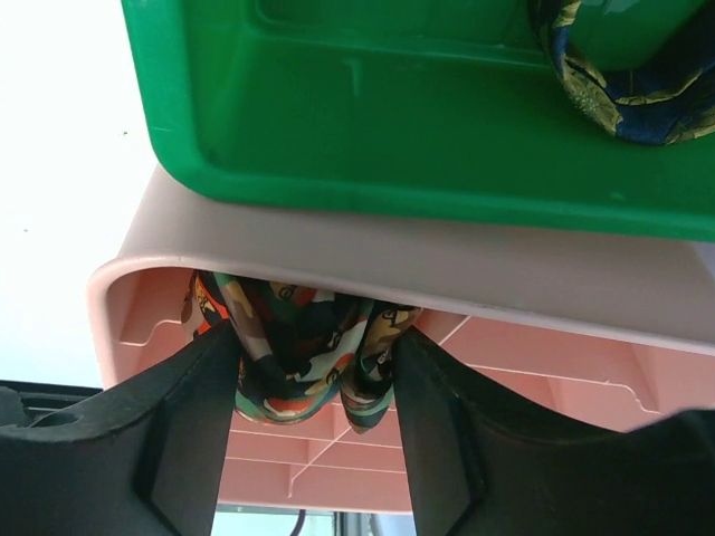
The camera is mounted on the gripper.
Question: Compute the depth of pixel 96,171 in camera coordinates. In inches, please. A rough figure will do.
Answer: The depth is 8 in.

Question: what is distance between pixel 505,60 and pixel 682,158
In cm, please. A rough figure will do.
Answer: Estimated: 6 cm.

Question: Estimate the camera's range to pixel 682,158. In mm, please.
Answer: About 148 mm from the camera.

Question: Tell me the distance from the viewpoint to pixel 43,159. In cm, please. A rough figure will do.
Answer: It's roughly 19 cm from the lens.

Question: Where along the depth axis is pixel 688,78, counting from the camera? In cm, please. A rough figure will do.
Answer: Maybe 15 cm.

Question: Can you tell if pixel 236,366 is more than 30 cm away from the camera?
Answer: No

